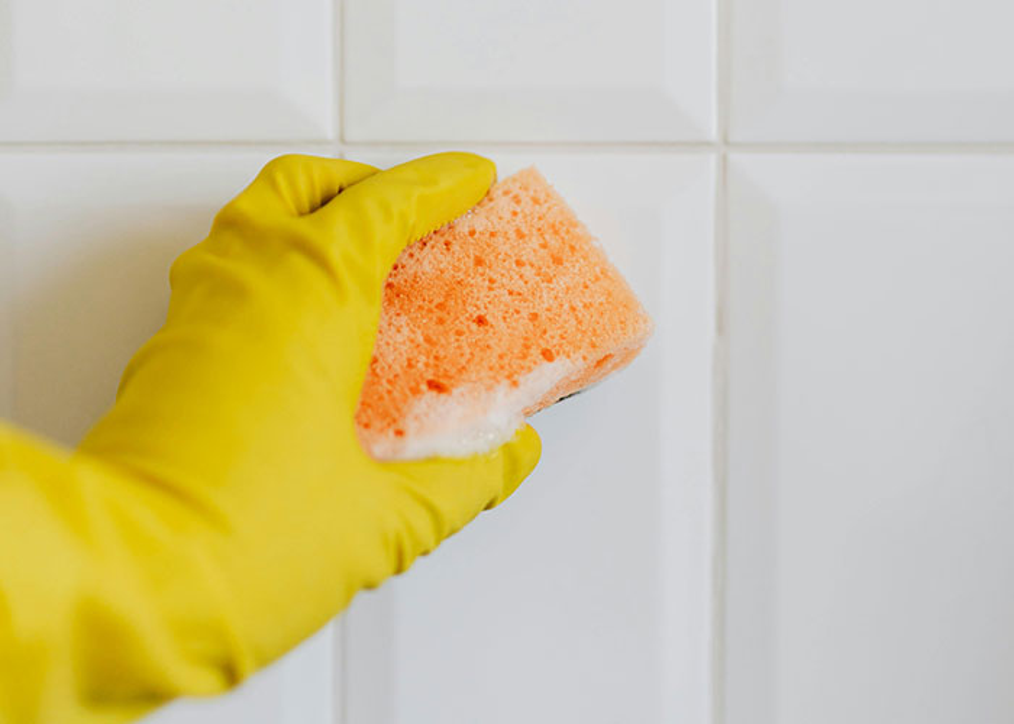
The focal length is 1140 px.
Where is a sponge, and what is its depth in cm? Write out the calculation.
Pixel: (493, 325)
Edges: (365, 446), (588, 235)
Apparent size = √((588 − 365)² + (446 − 235)²) = 307 px
Real size ≈ 9.3 cm
Distance from the camera = focal length × real size ÷ apparent size = 1140 × 9.3 ÷ 307 = 34.5 cm
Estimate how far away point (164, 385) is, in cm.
30.2
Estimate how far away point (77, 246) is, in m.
0.386
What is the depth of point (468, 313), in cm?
34.3
